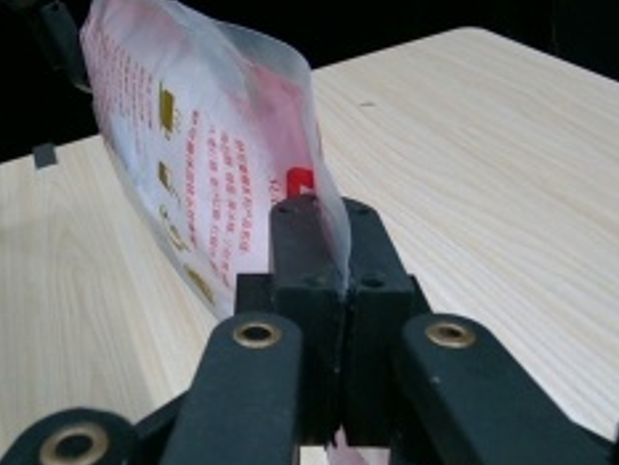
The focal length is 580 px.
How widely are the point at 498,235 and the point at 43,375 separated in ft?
1.023

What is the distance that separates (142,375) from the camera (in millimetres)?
339

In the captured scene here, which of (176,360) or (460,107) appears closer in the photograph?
(176,360)

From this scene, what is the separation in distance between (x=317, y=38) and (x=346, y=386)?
145.2 cm

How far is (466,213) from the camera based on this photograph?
434 mm

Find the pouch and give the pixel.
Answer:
[203, 142]

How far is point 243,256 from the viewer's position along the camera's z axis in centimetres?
14.9

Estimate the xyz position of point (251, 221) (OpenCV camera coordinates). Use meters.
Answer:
(-0.014, -0.003, 0.140)

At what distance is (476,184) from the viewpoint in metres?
0.460

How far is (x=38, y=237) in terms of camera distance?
17.90 inches

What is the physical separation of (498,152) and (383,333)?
0.445m

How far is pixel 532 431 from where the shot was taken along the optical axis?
0.058m

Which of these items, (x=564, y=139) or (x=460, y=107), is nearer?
(x=564, y=139)

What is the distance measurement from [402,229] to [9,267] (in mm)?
299

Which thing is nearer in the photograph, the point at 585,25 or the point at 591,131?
the point at 591,131

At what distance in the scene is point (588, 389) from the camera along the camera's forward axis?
31.4cm

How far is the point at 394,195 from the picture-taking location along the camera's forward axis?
458mm

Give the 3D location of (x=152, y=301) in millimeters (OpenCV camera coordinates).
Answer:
(-107, 47, 388)
